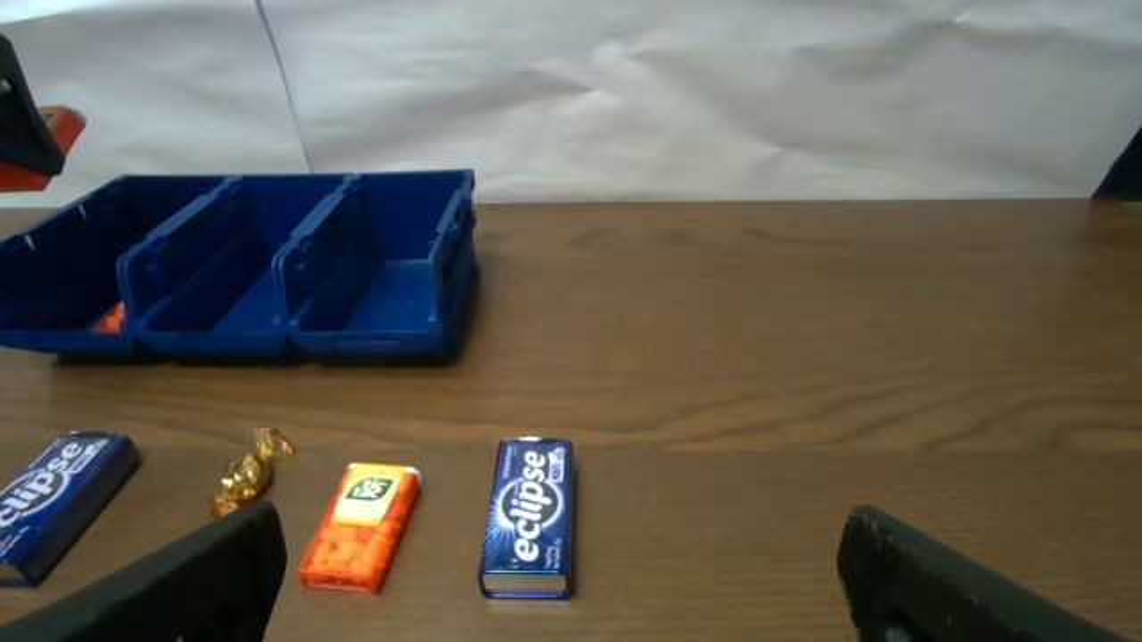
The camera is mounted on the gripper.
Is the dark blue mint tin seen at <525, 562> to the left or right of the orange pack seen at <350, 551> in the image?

right

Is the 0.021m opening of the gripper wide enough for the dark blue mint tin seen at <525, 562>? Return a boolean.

false

